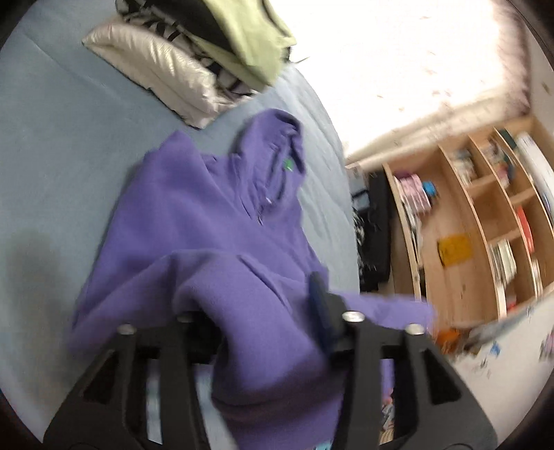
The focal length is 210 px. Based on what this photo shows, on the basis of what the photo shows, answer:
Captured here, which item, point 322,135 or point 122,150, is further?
point 322,135

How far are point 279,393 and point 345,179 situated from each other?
121.1 centimetres

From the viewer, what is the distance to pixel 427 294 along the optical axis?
1091 mm

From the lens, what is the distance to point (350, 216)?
105.3 centimetres

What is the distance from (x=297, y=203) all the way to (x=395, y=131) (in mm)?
1369

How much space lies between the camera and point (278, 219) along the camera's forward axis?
1.382ft

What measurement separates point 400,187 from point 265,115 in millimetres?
1383

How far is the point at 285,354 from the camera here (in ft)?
0.245

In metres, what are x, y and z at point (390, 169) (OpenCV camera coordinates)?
(0.936, -0.398, 1.472)

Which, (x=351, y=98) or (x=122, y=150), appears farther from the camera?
(x=351, y=98)

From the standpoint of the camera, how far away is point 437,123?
1161 mm

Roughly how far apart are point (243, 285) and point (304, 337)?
0.036 meters

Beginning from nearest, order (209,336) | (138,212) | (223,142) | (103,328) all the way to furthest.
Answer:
(209,336) < (103,328) < (138,212) < (223,142)

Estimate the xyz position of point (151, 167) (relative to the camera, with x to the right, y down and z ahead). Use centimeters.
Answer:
(-12.9, -5.7, 20.0)

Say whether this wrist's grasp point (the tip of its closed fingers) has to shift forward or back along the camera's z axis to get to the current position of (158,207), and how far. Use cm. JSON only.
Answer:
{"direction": "forward", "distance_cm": 6.9}

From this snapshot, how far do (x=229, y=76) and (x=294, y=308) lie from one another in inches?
12.27

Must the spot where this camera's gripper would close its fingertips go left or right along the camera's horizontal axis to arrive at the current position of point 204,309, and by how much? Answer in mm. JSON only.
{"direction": "left", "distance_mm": 27}

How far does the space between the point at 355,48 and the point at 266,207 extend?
1.352 m

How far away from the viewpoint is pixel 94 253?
0.156m

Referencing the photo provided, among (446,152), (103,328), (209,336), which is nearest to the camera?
(209,336)

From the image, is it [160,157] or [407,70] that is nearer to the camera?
[160,157]

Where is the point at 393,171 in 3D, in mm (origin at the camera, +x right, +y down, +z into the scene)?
(1015, -401, 1536)

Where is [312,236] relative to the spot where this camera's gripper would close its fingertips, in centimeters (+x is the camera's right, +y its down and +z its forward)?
(11.8, 1.1, 47.2)

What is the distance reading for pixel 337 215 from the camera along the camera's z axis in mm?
862

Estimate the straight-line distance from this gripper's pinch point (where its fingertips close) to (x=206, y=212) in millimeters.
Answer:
156

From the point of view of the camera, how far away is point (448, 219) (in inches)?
48.28

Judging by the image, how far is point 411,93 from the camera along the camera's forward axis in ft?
3.550
